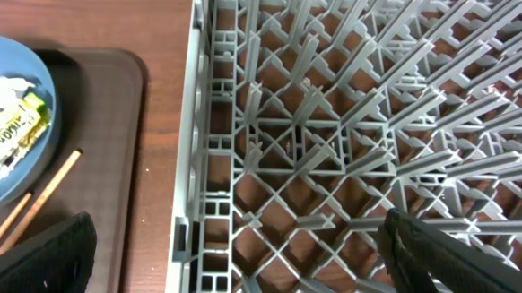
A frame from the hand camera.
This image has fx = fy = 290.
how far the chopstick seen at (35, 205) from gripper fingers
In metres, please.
Around 0.285 m.
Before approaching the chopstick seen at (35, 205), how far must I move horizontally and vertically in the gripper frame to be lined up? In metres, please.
0.201 m left, then 0.121 m down.
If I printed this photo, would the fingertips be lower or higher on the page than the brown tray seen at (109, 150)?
Lower.
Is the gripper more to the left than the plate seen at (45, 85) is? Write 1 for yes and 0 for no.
0
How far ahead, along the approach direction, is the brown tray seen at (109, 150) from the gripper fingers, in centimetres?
Around 20.6 cm.
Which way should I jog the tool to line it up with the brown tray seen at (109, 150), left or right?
Left.
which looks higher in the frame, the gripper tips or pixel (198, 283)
The gripper tips.
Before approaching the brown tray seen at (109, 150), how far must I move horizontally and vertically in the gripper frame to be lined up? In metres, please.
0.135 m left, then 0.080 m down.
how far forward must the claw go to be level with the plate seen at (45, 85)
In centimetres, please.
Around 22.2 cm.
